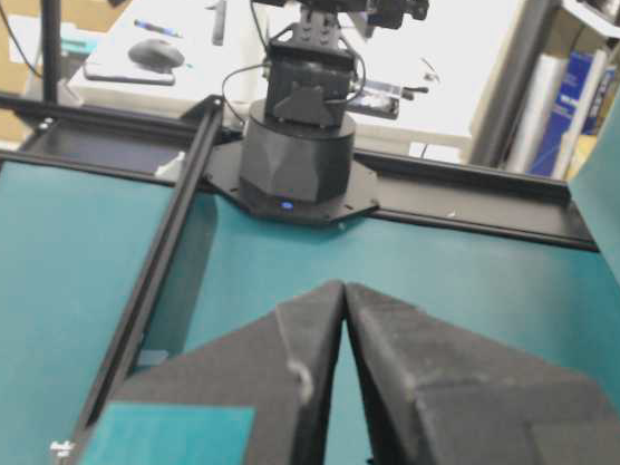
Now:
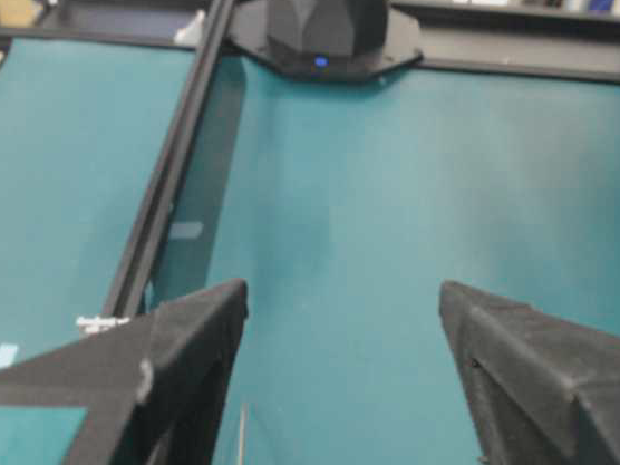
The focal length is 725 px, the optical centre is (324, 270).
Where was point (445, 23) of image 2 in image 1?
[401, 176]
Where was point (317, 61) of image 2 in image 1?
[284, 205]
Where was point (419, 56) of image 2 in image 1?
[376, 206]
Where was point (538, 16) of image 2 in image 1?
[483, 174]
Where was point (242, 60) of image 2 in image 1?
[215, 198]
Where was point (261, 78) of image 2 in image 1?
[231, 217]
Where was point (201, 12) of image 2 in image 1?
[181, 152]
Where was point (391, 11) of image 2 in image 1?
[353, 163]
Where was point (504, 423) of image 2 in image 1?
on the gripper
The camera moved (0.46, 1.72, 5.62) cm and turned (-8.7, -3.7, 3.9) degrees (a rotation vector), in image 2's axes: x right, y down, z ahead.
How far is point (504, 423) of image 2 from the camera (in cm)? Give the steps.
In image 1: it moves with the camera, so can't triangulate
Depth by eye ≈ 12.3 cm
